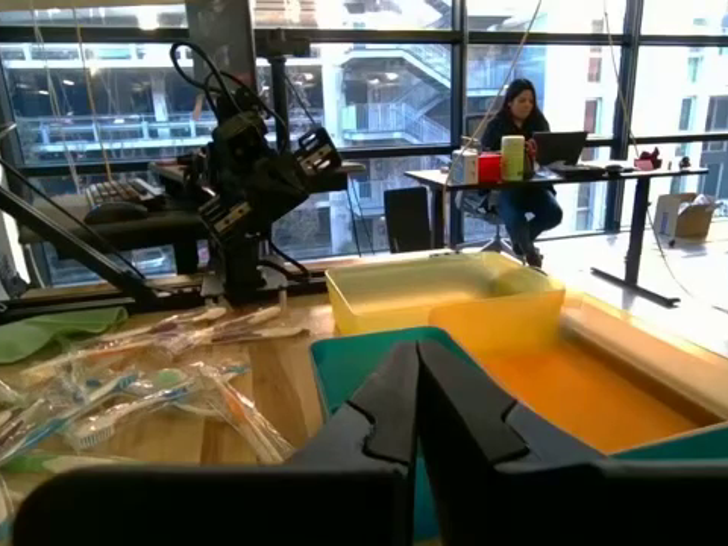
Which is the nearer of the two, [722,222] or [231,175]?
[231,175]

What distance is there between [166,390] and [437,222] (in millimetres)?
2416

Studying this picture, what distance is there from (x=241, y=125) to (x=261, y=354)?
0.872 feet

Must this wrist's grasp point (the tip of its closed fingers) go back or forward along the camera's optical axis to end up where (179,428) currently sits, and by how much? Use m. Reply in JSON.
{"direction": "forward", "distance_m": 0.321}

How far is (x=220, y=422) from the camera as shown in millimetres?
436

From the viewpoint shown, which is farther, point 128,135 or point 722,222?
point 722,222

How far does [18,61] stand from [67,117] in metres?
0.427

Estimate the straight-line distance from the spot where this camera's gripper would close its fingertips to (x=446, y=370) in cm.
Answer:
2.3

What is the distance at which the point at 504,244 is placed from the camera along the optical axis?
373.6 cm

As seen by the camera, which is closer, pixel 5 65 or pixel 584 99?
pixel 5 65

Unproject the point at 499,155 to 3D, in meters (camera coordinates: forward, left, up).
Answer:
(2.464, -0.688, 0.593)

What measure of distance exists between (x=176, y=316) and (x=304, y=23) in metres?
3.342

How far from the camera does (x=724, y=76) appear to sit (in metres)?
4.220

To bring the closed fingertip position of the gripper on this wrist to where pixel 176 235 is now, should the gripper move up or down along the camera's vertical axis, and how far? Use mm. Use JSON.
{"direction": "up", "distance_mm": 99}

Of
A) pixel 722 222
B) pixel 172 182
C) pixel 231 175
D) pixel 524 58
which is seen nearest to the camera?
pixel 231 175

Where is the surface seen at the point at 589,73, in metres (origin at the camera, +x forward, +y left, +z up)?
(3.959, -1.849, 1.635)

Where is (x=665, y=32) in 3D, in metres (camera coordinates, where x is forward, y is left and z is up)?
(3.983, -2.504, 1.998)

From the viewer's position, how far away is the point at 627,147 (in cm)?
415.2

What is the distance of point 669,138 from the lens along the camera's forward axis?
4275 millimetres

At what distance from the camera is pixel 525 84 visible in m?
3.013

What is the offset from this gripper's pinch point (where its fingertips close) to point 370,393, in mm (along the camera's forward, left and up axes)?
(-32, 12, -1)

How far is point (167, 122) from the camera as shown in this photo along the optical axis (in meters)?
3.522

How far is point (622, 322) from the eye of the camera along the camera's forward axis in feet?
1.632

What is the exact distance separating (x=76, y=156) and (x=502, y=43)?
325.6 centimetres

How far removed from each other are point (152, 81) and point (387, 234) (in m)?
1.988

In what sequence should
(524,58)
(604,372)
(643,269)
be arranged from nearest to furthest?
(604,372) < (643,269) < (524,58)

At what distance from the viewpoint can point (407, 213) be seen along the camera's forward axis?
374.8 centimetres
